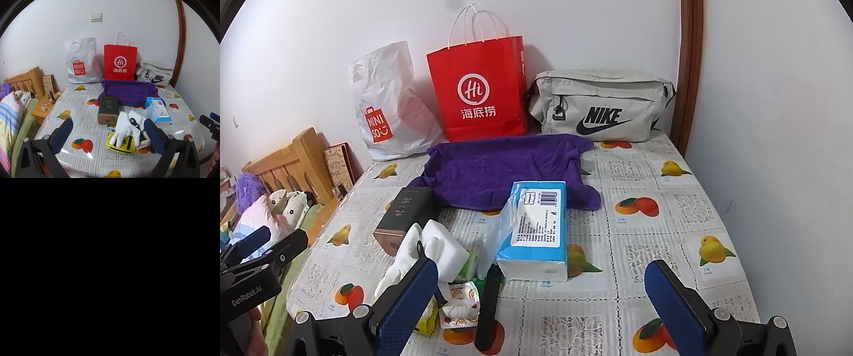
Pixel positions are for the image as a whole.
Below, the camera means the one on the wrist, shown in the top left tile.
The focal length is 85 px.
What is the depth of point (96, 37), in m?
0.558
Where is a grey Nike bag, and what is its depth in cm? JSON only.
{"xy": [155, 74], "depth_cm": 56.8}
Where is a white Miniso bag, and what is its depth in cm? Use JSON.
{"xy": [81, 62], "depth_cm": 48.5}
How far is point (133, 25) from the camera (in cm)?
48.1
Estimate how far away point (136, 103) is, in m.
0.412
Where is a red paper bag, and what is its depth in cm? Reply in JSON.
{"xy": [120, 62], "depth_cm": 56.0}
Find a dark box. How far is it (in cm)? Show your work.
Position in the image: (108, 109)
Opposite edges: (98, 109), (118, 112)
Size in pixels = √((118 − 98)² + (112 − 109)²) = 20 px
True size ≈ 7.8 cm
Depth = focal length × true size / size in pixels = 85 × 7.8 / 20 = 33.1 cm
